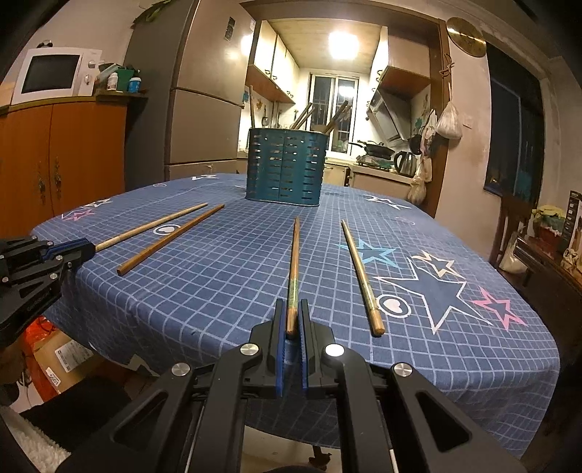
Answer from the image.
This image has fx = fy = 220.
Compute the depth of the point at (398, 202) in camera coordinates. [cm] 64.9
What depth would a depth sensor at the camera report for the point at (218, 267)? [cm] 17.8
What depth does the camera see the point at (411, 279) at? [cm] 18.8
Q: distance between the point at (315, 112) and the point at (411, 269)? [cm] 366.9
So how far is the point at (140, 119) from the point at (411, 279)? [cm] 123.1
The point at (140, 119) and the point at (314, 247): which is further from the camera? point at (140, 119)
The point at (411, 269) closer than 12 centimeters to the lens? no
